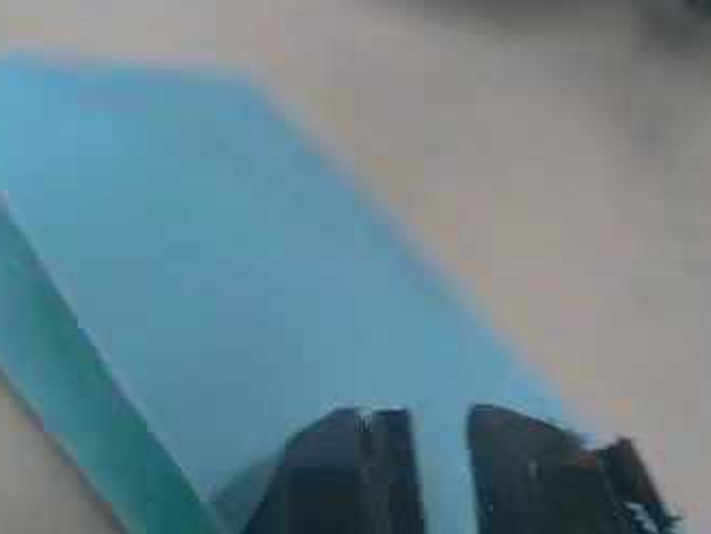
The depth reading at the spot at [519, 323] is 0.158 m.
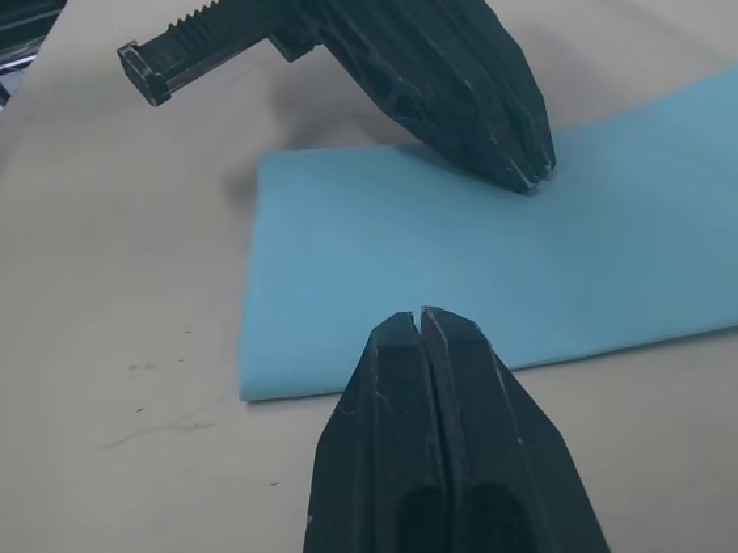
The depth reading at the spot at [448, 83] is 0.122 m.
